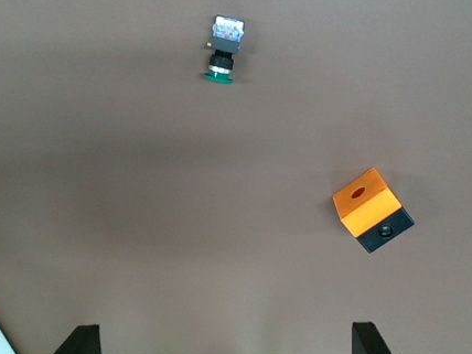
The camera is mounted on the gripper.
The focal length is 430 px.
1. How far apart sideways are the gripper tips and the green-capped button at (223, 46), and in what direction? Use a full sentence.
Measured left/right from the fingertips, the green-capped button at (223, 46) sits 0.024 metres left.
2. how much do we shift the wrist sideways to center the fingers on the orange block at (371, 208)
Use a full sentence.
The arm's lateral step to align the jaws with the orange block at (371, 208) is 0.158 metres right.
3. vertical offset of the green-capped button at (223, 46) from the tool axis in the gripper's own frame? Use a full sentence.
Aligning the fingers with the green-capped button at (223, 46), as seen in the wrist camera, takes a vertical move of 0.172 metres up.
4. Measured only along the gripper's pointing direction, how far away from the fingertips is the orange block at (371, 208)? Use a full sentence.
The fingertips would draw even with the orange block at (371, 208) after a forward move of 0.364 metres.
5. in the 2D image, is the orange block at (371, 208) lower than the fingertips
No.
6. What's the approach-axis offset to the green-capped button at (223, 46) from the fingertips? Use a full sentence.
The along-axis distance from the fingertips to the green-capped button at (223, 46) works out to 0.371 metres.
